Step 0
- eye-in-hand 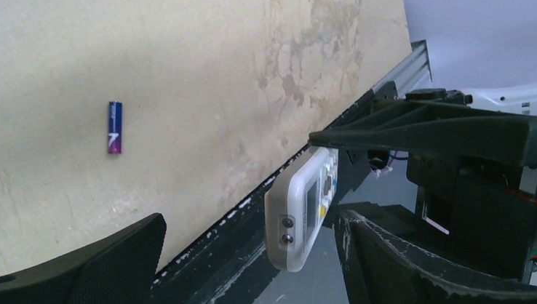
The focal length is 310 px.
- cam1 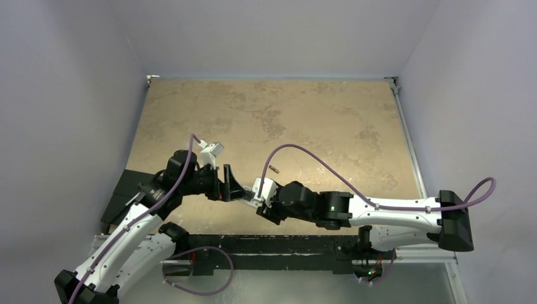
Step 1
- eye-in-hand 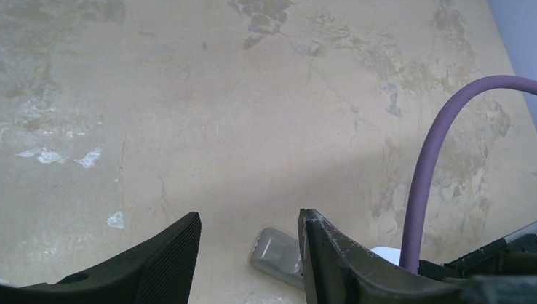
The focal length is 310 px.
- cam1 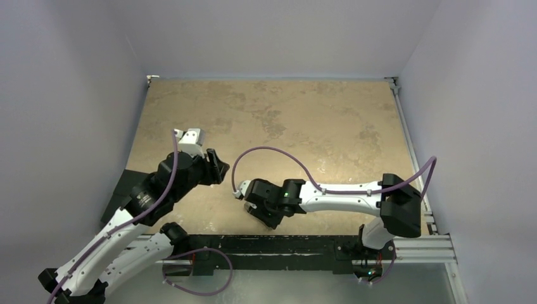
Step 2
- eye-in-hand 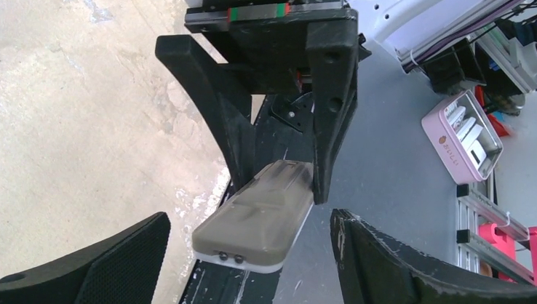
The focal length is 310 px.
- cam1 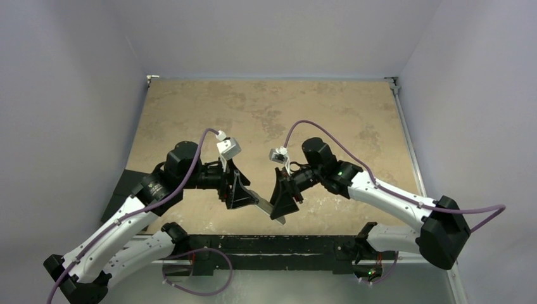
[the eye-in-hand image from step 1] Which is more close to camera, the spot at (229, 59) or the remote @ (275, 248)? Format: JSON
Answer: {"value": "remote @ (275, 248)"}
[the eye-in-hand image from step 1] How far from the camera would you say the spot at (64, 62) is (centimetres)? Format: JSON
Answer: {"value_cm": 33.7}
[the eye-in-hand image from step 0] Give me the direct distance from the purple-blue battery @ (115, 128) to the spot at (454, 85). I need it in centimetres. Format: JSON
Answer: {"value_cm": 73.2}
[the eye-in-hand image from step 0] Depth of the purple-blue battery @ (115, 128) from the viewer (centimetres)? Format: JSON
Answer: {"value_cm": 25.6}
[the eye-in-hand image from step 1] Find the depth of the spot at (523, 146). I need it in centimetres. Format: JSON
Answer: {"value_cm": 59.2}
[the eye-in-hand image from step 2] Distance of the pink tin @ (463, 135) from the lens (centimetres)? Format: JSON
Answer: {"value_cm": 71.1}
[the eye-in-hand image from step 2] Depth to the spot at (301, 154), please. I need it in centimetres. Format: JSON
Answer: {"value_cm": 50.2}
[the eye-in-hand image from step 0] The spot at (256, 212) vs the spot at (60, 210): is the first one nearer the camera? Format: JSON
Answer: {"value": false}
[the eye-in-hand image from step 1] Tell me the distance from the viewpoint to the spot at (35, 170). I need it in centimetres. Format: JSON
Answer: {"value_cm": 30.3}
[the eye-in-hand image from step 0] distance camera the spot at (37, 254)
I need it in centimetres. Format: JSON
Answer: {"value_cm": 22.7}
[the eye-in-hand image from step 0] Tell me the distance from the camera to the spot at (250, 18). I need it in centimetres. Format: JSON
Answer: {"value_cm": 36.3}
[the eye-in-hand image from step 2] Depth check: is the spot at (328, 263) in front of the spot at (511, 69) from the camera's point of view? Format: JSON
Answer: {"value": true}
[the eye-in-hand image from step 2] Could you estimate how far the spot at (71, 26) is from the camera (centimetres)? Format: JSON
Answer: {"value_cm": 38.3}
